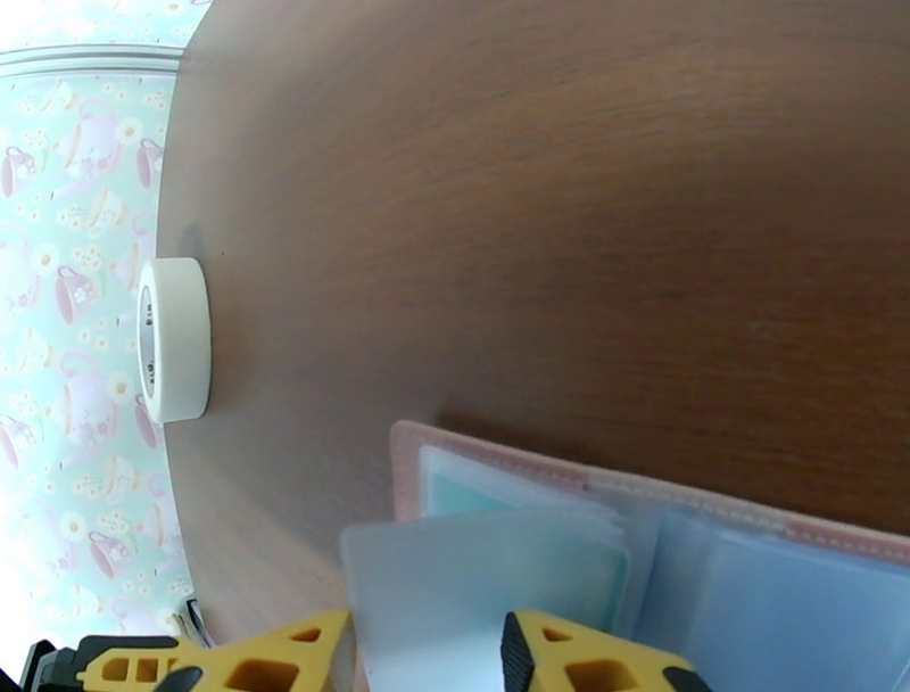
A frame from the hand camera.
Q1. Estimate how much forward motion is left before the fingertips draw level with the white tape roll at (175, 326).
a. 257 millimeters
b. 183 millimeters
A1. b

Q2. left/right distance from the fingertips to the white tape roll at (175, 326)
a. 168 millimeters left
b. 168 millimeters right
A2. a

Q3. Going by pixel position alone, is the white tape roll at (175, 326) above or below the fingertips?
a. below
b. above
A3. b

